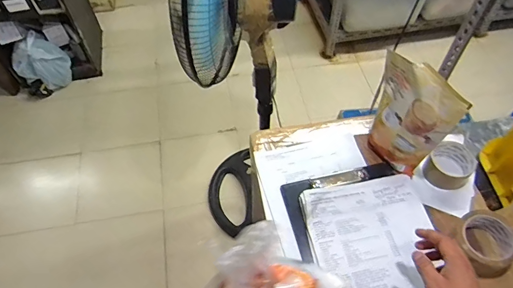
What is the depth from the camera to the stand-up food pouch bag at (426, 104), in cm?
66.7
